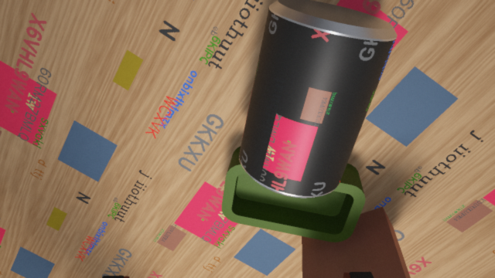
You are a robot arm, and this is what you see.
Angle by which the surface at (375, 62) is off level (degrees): 42
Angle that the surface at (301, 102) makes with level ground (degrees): 14
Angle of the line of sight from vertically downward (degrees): 30
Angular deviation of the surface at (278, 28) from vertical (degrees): 38
